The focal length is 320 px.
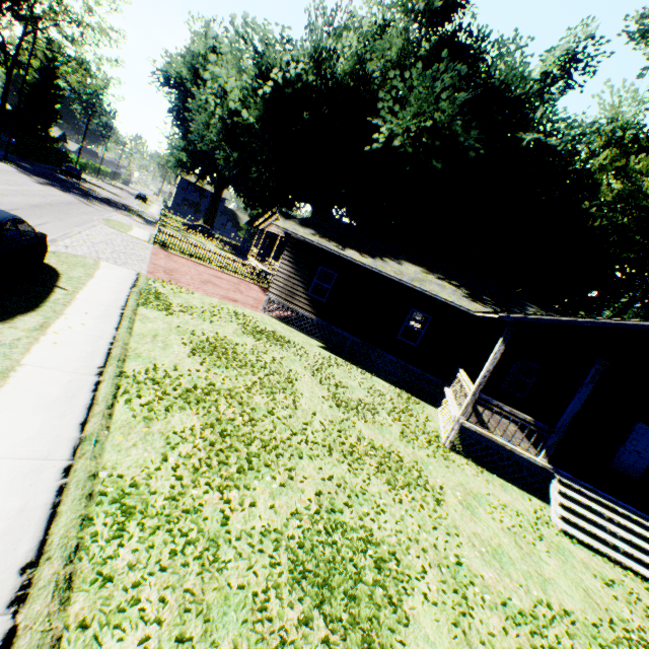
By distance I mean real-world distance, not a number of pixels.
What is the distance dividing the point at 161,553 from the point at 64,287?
860 centimetres

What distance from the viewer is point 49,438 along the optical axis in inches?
170

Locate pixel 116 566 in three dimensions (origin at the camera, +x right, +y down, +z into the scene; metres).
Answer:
(-2.15, 2.50, 3.35)

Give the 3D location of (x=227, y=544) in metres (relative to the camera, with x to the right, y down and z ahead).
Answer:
(-1.23, 2.78, 4.11)

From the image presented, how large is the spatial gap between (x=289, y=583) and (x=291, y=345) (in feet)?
33.4

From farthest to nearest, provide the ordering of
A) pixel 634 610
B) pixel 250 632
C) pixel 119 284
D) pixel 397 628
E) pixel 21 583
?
pixel 119 284 → pixel 634 610 → pixel 397 628 → pixel 250 632 → pixel 21 583

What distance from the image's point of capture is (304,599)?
3.86 m

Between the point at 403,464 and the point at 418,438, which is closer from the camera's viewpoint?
the point at 403,464

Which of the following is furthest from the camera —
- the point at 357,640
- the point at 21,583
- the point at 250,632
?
the point at 357,640

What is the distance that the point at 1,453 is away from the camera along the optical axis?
3.85 metres

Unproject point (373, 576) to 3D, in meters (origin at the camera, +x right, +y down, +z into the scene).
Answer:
(0.69, 3.53, 4.54)

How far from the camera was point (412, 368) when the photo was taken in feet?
50.9

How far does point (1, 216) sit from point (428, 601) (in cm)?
1127

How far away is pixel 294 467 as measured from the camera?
237 inches

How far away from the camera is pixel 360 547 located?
197 inches

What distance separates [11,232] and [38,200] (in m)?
17.0

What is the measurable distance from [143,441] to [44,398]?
161 centimetres

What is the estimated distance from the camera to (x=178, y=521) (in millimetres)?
4086

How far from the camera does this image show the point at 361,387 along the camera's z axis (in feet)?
41.2

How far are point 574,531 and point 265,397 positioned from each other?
8.60m

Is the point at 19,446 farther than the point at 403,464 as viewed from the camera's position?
No

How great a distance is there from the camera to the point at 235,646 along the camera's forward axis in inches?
123

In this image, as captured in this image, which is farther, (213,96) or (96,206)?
(96,206)
